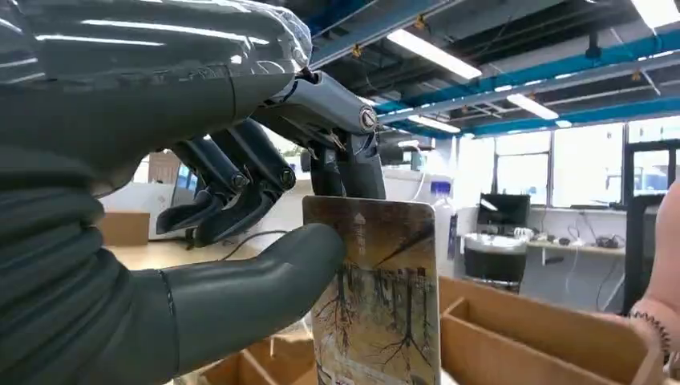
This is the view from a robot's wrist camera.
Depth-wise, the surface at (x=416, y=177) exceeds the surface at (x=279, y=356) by 33 cm.
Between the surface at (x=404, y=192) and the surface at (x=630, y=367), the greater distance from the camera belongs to the surface at (x=404, y=192).
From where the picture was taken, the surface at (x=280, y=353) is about 26 cm away.
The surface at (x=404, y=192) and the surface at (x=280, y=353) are 38 cm apart.
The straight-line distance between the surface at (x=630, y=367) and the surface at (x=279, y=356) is 21 cm.
